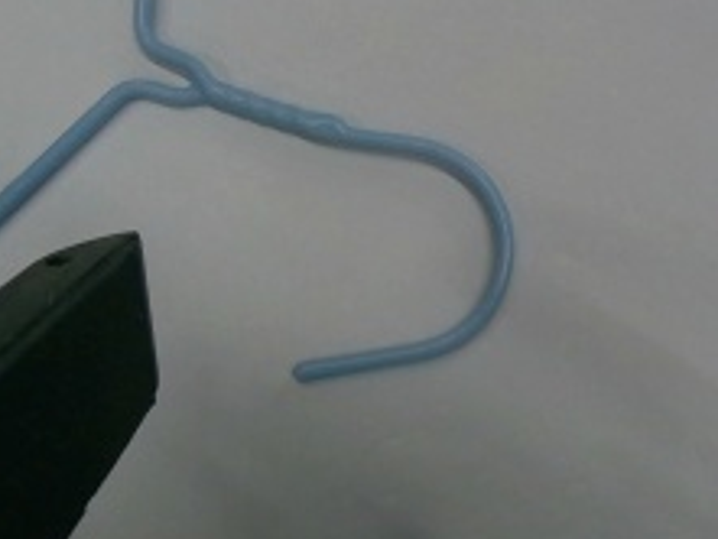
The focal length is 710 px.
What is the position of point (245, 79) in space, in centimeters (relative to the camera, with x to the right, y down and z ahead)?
(-2.7, -4.5, 16.9)

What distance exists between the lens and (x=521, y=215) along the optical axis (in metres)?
0.157

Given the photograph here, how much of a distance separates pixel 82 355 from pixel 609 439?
114 millimetres

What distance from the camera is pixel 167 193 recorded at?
0.169 metres

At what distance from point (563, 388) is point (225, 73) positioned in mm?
107

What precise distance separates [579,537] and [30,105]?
0.161m

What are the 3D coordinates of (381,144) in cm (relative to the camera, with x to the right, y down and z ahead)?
(0.5, -2.9, 16.2)

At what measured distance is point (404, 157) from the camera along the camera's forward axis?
6.36 inches

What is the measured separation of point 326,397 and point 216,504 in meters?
0.034

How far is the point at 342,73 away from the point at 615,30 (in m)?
0.065

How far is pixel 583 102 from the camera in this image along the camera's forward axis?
0.156 metres

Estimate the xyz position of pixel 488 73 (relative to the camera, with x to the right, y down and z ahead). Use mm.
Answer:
(30, -46, 160)

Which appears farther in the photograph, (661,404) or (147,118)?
(147,118)

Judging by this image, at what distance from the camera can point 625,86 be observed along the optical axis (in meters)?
0.155

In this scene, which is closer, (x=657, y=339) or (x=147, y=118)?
(x=657, y=339)

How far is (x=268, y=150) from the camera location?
0.546 ft

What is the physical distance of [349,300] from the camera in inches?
6.34

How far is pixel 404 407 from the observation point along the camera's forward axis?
15.7 centimetres

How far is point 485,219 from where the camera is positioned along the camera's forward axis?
0.518 feet

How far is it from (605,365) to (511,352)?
0.021 metres
